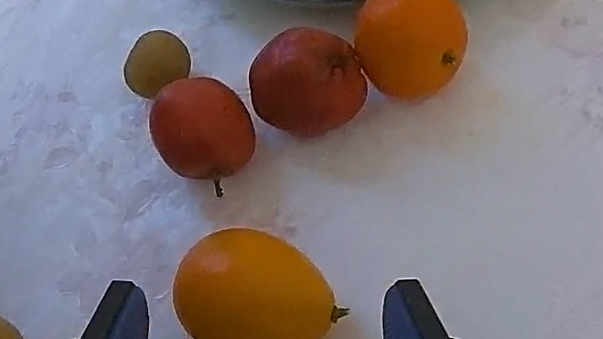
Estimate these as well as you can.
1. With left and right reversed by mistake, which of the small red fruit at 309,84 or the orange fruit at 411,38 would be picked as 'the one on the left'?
the orange fruit
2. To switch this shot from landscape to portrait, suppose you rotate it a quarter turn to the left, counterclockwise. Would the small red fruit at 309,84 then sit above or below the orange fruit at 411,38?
below
